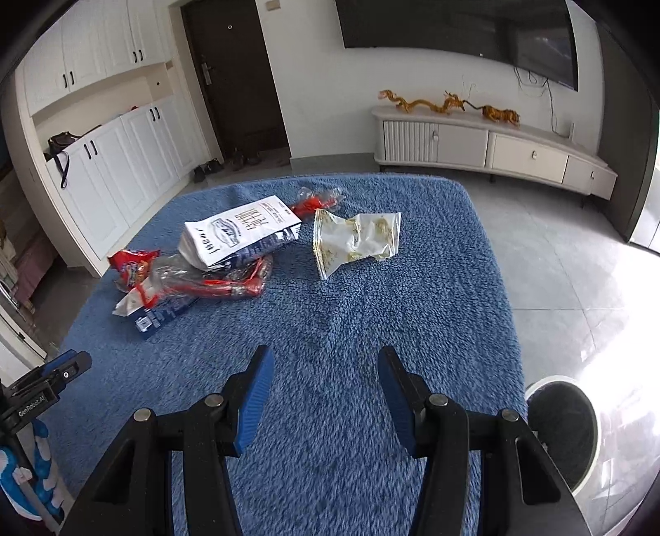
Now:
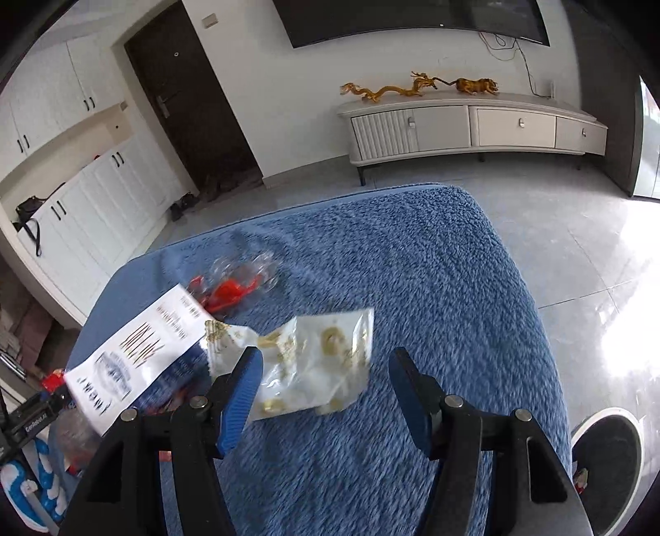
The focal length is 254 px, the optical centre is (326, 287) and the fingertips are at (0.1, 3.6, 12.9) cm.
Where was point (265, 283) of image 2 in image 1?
[334, 206]
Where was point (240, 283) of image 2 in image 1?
[321, 201]
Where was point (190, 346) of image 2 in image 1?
[284, 227]
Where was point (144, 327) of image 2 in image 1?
[253, 210]
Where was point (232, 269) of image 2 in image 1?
[314, 194]
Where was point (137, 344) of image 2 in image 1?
[248, 217]
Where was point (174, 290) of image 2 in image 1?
[272, 197]
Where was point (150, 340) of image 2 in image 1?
[258, 217]
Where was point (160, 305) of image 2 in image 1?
[263, 202]
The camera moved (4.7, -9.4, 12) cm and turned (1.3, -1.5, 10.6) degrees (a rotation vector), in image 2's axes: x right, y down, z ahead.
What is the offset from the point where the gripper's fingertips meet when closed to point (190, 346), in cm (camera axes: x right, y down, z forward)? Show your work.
In image 1: (284, 227)
Lens distortion: too large to triangulate
Estimated depth ~ 16.0 cm
Right of the camera ~ -9.7 cm
Down from the camera ~ 4.3 cm
Offset = (right, down, depth) - fingertips = (-9.7, 4.3, 16.0) - (0.1, 3.6, 12.9) = (-9.8, 0.7, 3.1) cm
If I closed now, would that point be between the fingertips? no
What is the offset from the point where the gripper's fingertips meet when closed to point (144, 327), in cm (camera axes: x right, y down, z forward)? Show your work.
In image 1: (253, 210)
Lens distortion: too large to triangulate
Estimated depth ~ 15.3 cm
Right of the camera ~ -13.6 cm
Down from the camera ~ 3.0 cm
Offset = (right, down, depth) - fingertips = (-13.6, 3.0, 15.3) - (0.1, 3.6, 12.9) = (-13.7, -0.6, 2.4) cm
If I closed now, would that point be between the fingertips? no
